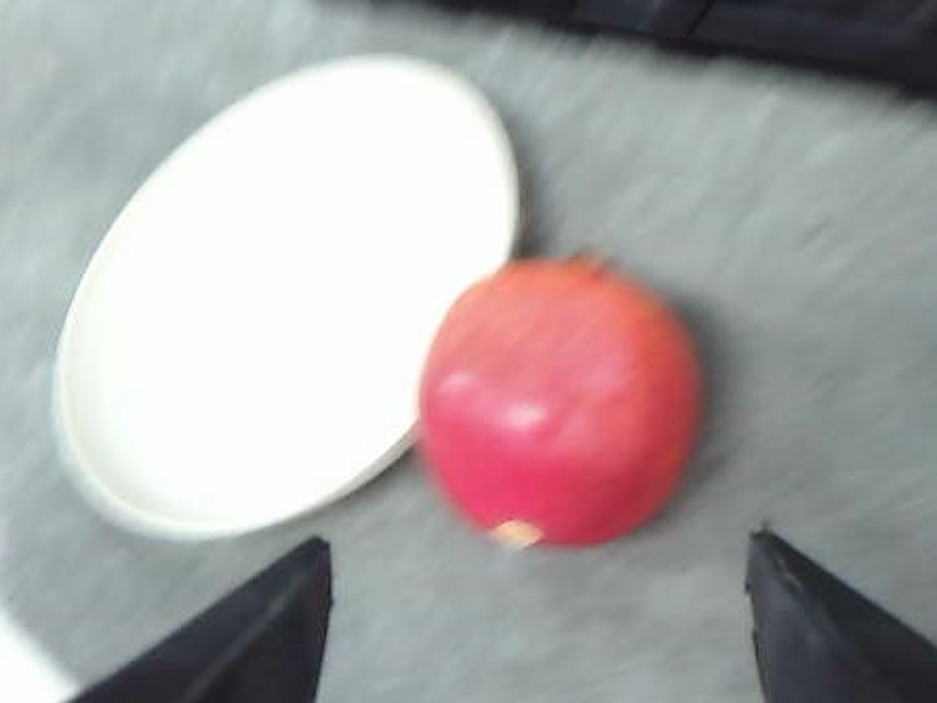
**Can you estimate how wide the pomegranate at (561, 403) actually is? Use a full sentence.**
A gripper closing on the pomegranate at (561, 403) needs an opening of about 7.6cm.

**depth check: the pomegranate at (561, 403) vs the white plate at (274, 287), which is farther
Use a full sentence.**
Of the pomegranate at (561, 403) and the white plate at (274, 287), the one farther from the camera is the white plate.

